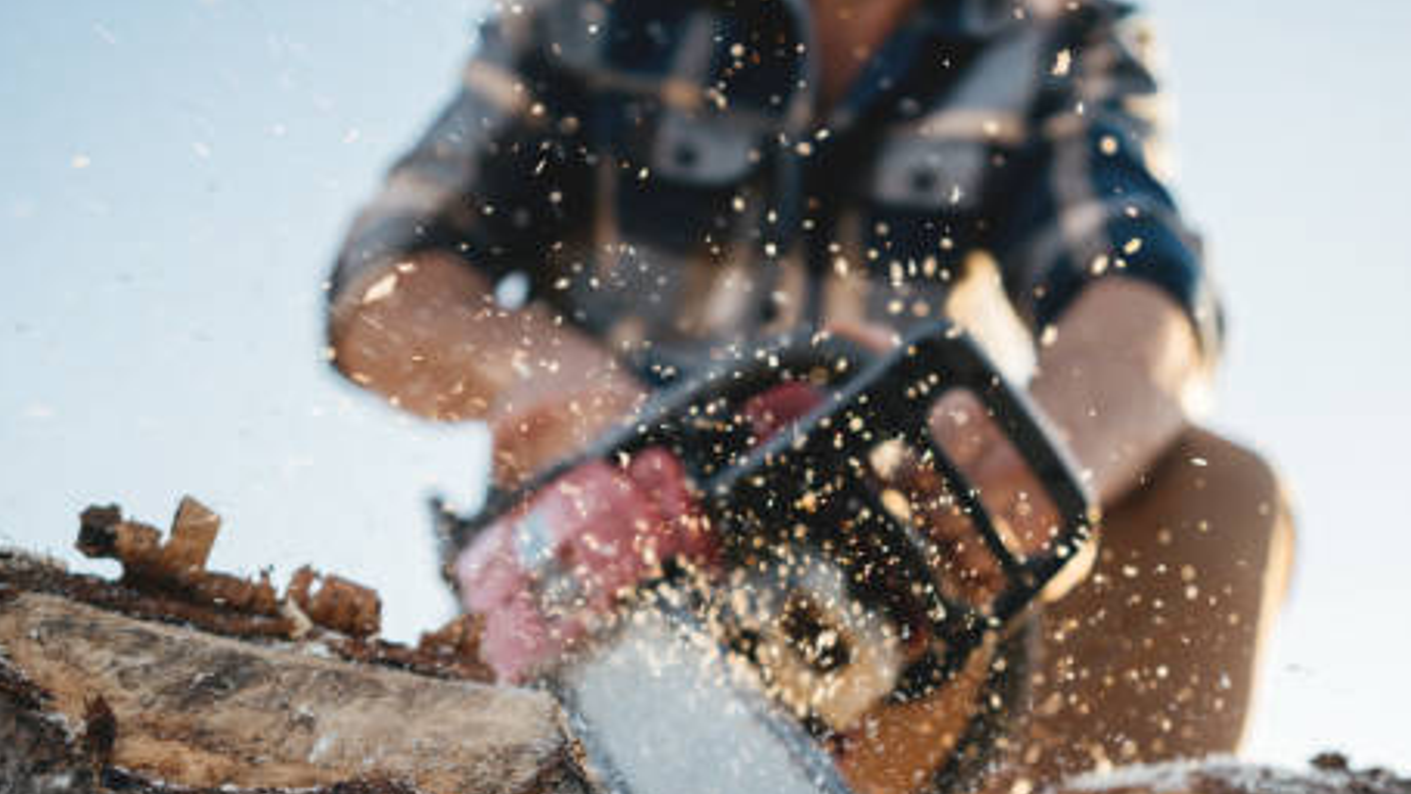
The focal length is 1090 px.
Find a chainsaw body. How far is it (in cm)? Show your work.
Position in the image: (783, 528)
Opposite edges: (454, 559), (1080, 497)
Size in the image = sqrt((1080 - 454)^2 + (559 - 497)^2) = 629 px
Real size ≈ 27.0 cm
Depth = focal length * real size / size in the image = 1090 * 27.0 / 629 = 46.8 cm
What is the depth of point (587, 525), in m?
0.455
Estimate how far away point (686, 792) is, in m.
0.396
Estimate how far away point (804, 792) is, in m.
0.386
